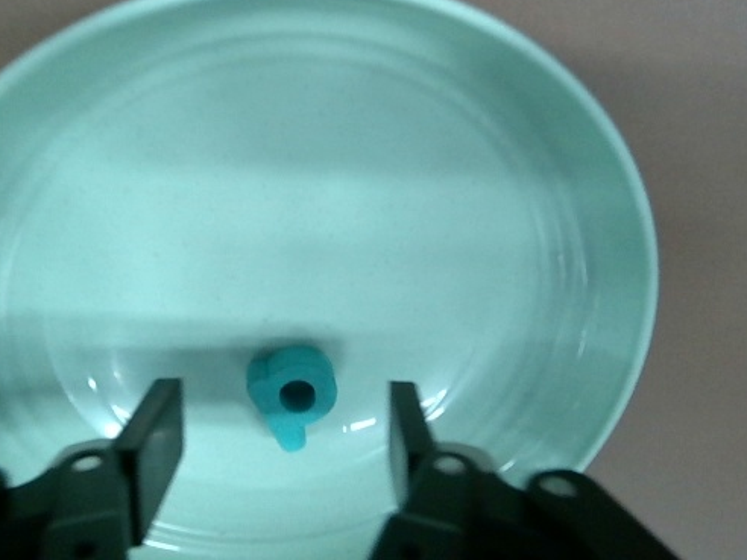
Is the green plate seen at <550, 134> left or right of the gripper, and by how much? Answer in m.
0.066 m to the right
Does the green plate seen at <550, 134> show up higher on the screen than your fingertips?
yes
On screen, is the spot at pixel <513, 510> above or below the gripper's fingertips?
below
